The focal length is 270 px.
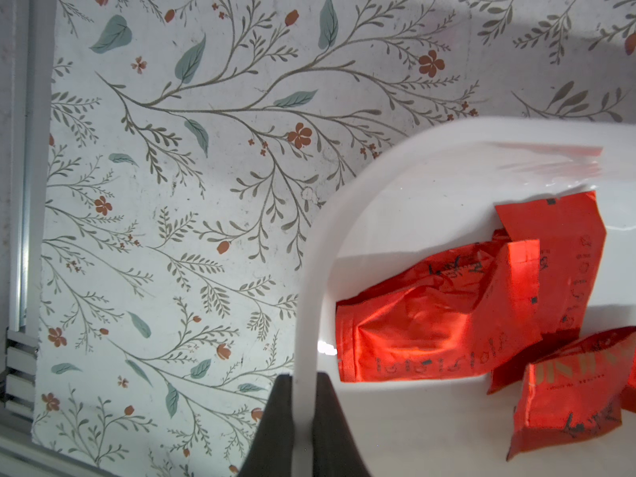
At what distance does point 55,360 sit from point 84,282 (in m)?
0.08

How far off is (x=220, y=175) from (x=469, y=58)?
178mm

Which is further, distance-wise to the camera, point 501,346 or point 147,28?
point 147,28

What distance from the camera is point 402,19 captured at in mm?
167

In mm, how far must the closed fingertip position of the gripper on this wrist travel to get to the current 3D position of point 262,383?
143

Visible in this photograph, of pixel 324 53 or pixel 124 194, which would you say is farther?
pixel 124 194

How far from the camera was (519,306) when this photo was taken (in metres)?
0.16

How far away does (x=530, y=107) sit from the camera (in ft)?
0.54

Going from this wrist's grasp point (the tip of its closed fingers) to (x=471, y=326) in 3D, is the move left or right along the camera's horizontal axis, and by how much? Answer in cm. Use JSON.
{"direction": "right", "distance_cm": 8.6}

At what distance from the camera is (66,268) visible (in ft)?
0.73

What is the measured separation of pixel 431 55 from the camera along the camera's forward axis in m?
0.17

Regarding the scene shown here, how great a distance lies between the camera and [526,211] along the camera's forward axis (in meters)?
0.16

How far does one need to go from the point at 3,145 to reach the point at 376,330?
0.37 m

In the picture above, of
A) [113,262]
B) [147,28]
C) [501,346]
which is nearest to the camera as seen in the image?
[501,346]

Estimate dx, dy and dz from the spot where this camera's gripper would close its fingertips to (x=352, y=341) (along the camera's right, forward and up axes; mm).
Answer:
(20, 46, -1)

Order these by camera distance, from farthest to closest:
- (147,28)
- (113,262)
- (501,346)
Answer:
(113,262)
(147,28)
(501,346)

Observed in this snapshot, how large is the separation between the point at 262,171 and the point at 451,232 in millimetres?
131

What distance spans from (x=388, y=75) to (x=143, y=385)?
30.2cm

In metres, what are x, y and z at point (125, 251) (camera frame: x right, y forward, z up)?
(-0.157, 0.214, -0.010)

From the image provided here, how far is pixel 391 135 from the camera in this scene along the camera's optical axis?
0.18 meters

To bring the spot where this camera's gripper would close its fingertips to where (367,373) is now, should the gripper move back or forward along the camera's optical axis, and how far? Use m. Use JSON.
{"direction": "forward", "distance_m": 0.050}

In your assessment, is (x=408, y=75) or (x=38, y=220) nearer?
(x=408, y=75)

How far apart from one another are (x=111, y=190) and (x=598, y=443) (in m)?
0.36

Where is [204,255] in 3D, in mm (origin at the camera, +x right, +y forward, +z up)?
(-89, 206, -12)

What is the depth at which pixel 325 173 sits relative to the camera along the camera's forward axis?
186mm

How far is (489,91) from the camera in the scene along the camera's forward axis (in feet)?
0.55

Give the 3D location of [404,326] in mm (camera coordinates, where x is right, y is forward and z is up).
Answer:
(46, 143, -44)
